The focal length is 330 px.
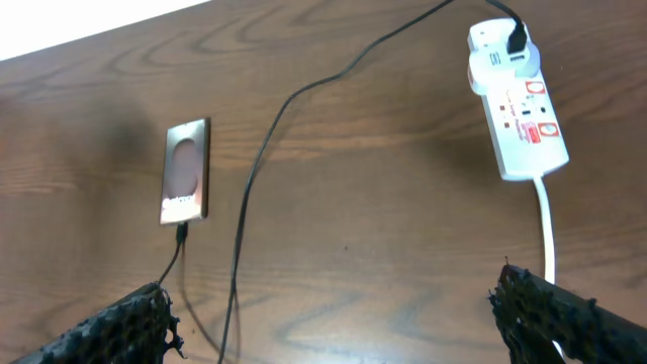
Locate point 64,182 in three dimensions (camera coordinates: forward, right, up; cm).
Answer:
(57.5, -45.4, -0.3)

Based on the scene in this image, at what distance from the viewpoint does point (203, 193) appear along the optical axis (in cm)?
47.5

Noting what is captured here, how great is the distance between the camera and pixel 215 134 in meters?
0.508

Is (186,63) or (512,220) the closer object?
(512,220)

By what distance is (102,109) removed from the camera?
1.980ft

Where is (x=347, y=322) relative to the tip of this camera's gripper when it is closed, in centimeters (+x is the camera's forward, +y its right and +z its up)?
(27.8, 3.1, -12.6)

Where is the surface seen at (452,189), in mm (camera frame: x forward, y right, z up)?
(383, 154, -11)

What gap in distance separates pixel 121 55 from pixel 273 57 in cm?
33.6

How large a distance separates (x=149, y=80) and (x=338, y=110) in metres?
0.369

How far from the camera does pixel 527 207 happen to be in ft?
1.162

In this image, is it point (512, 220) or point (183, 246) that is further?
point (183, 246)

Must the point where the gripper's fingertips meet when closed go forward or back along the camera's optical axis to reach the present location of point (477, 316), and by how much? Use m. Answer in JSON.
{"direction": "forward", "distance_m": 0.242}

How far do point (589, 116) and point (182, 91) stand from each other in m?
0.577

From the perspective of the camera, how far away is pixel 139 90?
0.591 metres

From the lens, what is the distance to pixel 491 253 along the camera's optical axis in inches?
13.82

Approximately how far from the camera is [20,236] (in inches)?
22.28

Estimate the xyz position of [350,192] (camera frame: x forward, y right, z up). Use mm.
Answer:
(418, 38, -15)

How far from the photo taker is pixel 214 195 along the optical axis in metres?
0.476

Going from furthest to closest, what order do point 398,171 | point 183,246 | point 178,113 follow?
point 178,113
point 183,246
point 398,171

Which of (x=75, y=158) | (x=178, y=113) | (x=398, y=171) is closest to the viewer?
(x=398, y=171)

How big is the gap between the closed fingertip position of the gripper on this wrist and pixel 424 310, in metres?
0.300

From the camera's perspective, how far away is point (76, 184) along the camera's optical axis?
564 mm

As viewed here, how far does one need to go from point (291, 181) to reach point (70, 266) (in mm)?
388

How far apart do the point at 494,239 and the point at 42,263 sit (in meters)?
0.672

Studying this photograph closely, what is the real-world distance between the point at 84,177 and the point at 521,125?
0.665 m

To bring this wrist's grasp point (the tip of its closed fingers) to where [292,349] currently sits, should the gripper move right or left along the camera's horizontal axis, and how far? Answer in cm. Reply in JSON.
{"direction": "left", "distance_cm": 3.2}
